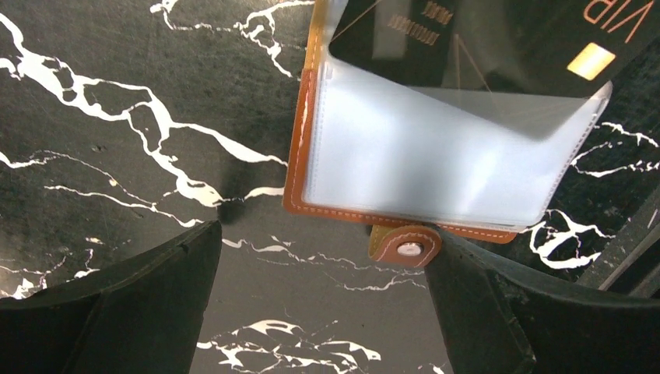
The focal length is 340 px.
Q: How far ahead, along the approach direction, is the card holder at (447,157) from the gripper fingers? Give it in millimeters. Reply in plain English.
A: The remaining forward travel before the fingers are even with the card holder at (447,157) is 8 millimeters.
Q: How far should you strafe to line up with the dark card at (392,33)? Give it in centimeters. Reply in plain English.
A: Seen from the wrist camera, the dark card at (392,33) is offset from the fingertips by 2.4 centimeters to the right.
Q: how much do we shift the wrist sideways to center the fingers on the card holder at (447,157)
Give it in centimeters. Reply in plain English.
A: Seen from the wrist camera, the card holder at (447,157) is offset from the fingertips by 4.9 centimeters to the right.
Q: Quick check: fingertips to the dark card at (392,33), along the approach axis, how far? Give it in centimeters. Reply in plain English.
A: In the gripper's forward direction, the gap from the tips to the dark card at (392,33) measures 2.2 centimeters.
